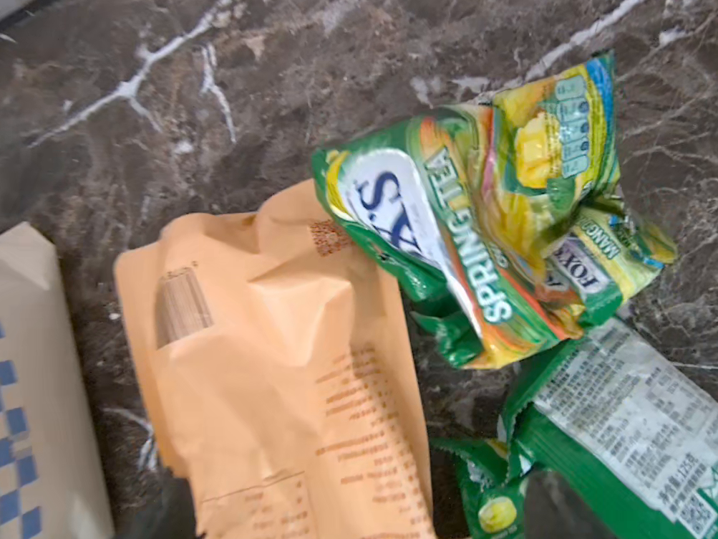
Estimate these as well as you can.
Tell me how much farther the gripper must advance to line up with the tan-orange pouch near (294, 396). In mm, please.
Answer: 116 millimetres.
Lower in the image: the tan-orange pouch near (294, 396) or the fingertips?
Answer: In the image, the fingertips appear lower than the tan-orange pouch near (294, 396).
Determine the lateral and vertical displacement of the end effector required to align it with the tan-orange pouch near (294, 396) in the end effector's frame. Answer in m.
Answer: It's 0.032 metres left and 0.090 metres down in the gripper's frame.
